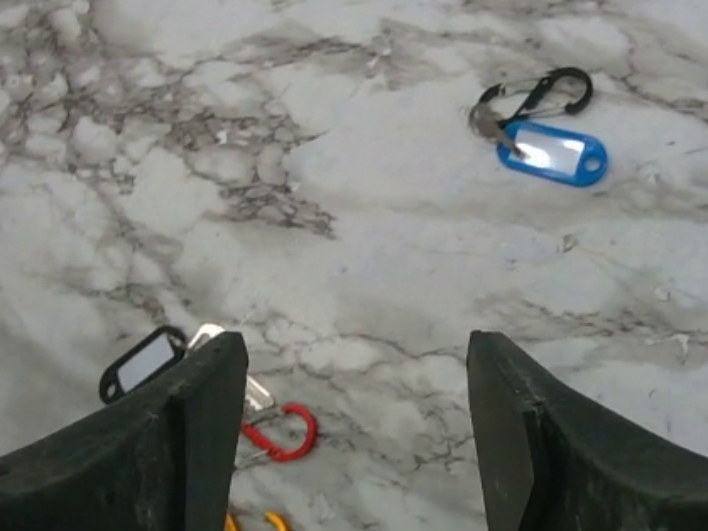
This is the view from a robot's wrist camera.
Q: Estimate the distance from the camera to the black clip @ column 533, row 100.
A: approximately 0.291 meters
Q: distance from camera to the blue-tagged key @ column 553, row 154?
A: approximately 0.281 meters
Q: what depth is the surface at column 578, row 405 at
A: approximately 0.097 meters
